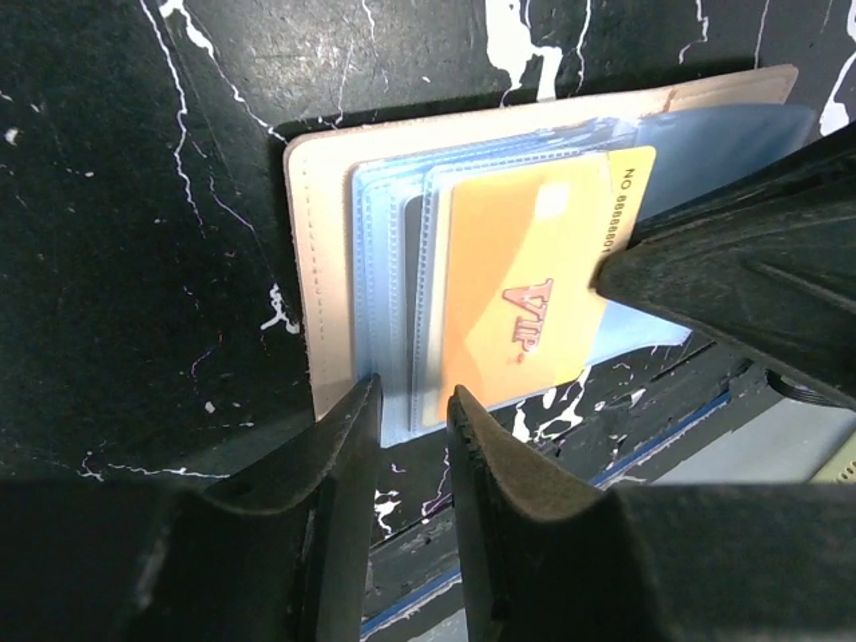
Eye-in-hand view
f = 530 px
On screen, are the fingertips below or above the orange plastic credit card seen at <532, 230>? The fingertips appear below the orange plastic credit card seen at <532, 230> in the photo.
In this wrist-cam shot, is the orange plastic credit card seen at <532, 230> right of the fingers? yes
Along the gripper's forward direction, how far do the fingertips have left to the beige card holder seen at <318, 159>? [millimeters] 10 millimeters ahead.
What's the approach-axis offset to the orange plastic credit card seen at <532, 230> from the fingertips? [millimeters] That'd be 21 millimeters.
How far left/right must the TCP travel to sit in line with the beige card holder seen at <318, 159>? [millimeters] About 18 millimeters left, I think.
